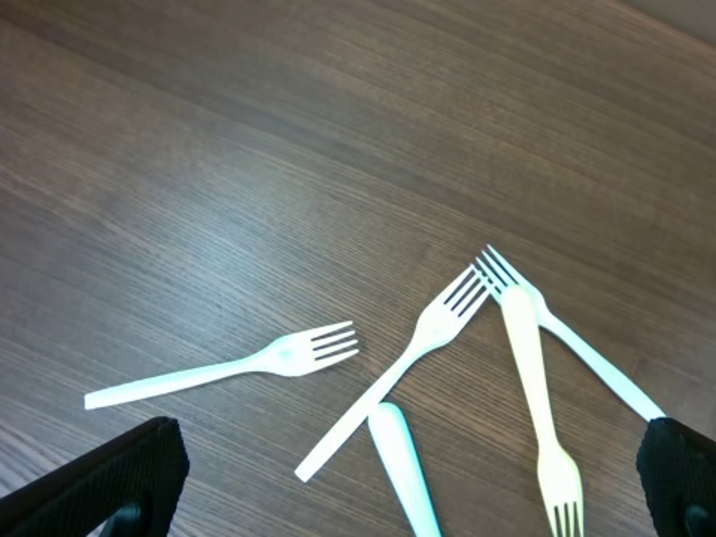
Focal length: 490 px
Relative to the end effector, the angled fork seen at (302, 352) falls on the left.
The arm's lateral step to align the jaws with the long fork seen at (451, 311) is 2.3 centimeters right.
The estimated depth of the long fork seen at (451, 311) from the camera is 32.7 centimeters.
Along the gripper's pointing direction, the angled fork seen at (302, 352) lies ahead of the fingertips by 18.3 centimeters.
